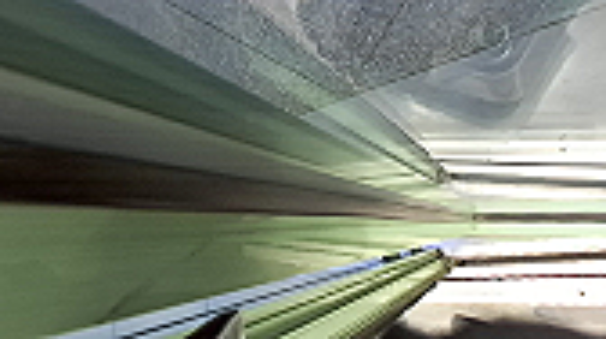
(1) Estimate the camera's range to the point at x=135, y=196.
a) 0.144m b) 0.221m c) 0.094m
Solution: a
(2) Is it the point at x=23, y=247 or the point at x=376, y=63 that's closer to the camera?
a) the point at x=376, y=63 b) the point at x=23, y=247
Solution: b
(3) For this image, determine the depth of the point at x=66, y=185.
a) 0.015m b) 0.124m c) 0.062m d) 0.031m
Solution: b
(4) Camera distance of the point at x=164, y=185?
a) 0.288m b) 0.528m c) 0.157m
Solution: c
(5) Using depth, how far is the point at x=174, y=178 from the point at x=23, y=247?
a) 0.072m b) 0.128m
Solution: a
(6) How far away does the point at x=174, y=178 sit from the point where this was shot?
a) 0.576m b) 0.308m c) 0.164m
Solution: c
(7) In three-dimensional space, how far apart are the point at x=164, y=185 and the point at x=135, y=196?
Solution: 0.016m
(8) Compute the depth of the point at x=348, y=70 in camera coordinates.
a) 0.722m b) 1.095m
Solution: b
